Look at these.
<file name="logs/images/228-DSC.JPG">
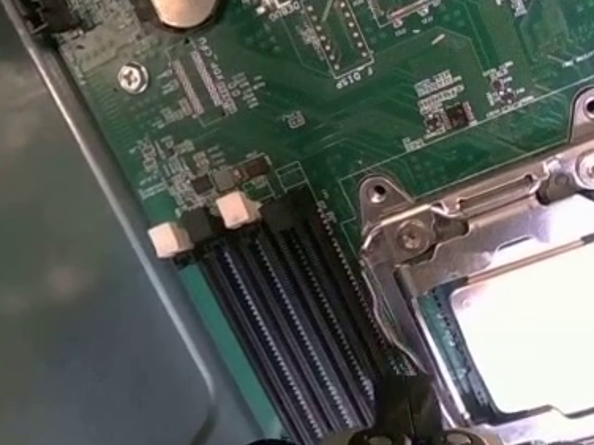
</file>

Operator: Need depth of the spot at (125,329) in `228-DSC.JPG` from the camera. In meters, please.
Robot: approximately 0.160 meters
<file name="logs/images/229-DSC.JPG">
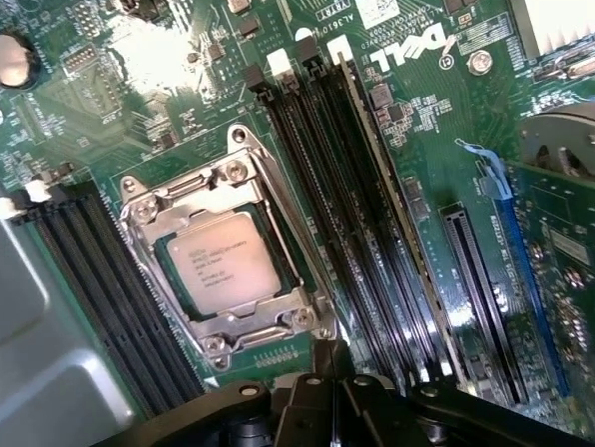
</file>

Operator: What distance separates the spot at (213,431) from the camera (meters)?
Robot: approximately 0.089 meters
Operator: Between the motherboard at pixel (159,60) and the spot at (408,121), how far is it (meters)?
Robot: approximately 0.103 meters
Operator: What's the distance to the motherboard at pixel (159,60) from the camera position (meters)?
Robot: approximately 0.159 meters
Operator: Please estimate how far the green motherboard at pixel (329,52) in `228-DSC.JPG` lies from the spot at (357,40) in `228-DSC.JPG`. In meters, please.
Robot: approximately 0.008 meters
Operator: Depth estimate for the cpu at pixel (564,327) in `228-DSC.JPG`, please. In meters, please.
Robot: approximately 0.149 meters
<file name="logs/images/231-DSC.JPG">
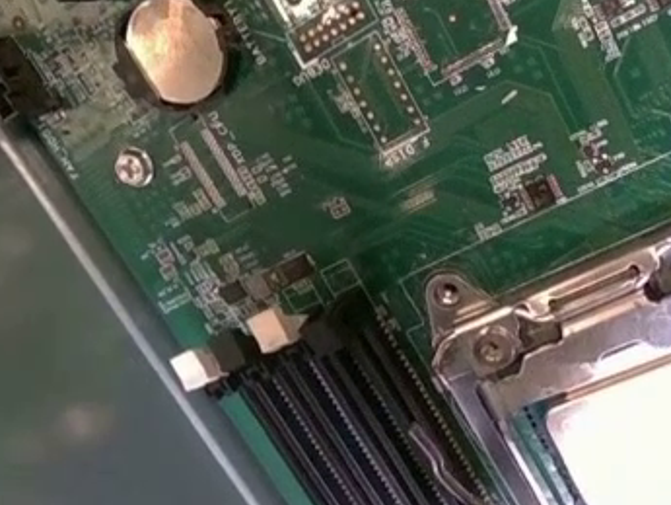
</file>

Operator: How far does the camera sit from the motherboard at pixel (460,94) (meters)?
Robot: approximately 0.143 meters
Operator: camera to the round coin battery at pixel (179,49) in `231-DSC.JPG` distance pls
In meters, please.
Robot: approximately 0.152 meters
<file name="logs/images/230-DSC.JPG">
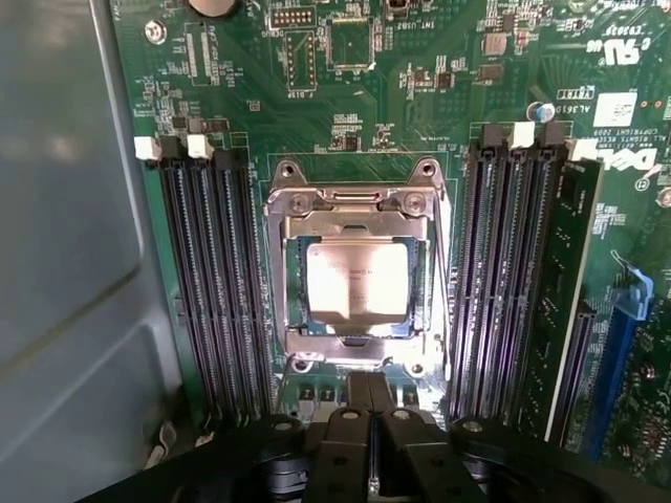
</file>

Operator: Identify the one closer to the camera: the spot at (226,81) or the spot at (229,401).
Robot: the spot at (226,81)
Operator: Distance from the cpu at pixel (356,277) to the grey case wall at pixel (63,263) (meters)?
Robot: approximately 0.107 meters
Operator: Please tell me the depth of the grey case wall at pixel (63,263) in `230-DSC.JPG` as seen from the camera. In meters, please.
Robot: approximately 0.135 meters
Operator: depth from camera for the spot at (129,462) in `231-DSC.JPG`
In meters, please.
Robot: approximately 0.158 meters
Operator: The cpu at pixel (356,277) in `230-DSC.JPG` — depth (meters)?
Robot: approximately 0.175 meters
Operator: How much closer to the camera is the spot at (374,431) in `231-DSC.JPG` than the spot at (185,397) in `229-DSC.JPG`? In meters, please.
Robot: 0.032 meters
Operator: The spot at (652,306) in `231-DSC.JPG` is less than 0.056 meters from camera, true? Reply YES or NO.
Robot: NO
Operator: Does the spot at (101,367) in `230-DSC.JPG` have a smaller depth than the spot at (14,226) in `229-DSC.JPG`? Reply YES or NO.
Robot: YES
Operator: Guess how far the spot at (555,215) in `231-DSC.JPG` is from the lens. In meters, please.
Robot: approximately 0.144 meters
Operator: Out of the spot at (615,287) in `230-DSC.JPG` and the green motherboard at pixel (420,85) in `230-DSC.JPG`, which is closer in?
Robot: the green motherboard at pixel (420,85) in `230-DSC.JPG`
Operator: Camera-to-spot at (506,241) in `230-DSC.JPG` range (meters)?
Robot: approximately 0.169 meters
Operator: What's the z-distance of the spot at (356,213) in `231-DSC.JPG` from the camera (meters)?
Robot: approximately 0.157 meters
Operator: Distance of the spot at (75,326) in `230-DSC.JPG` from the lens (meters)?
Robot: approximately 0.140 meters
